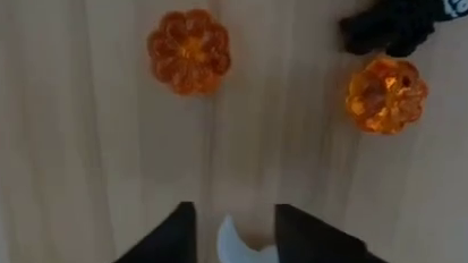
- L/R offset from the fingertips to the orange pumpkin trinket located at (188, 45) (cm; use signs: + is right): -1.7
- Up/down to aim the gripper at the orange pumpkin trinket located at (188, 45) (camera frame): up
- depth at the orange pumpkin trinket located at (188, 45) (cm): 9.9
